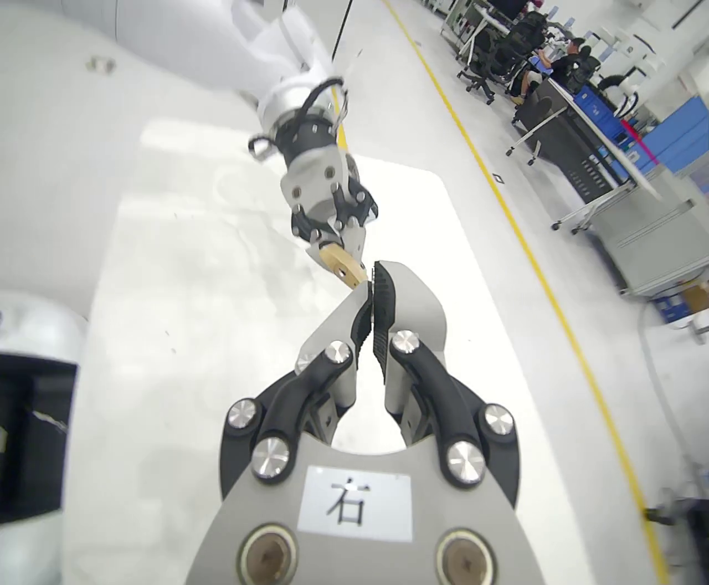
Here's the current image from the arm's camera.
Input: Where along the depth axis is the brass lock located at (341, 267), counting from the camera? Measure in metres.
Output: About 0.233 metres.
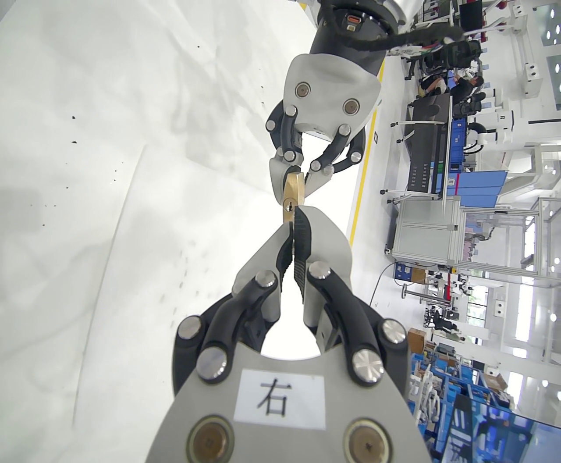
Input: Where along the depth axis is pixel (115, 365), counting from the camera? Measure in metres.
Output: About 0.195 metres.
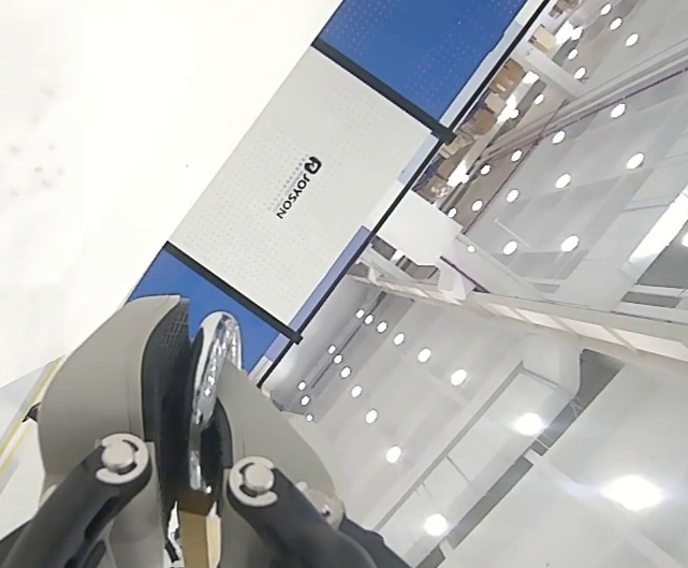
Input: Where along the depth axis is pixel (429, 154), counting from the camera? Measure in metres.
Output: About 3.248 metres.
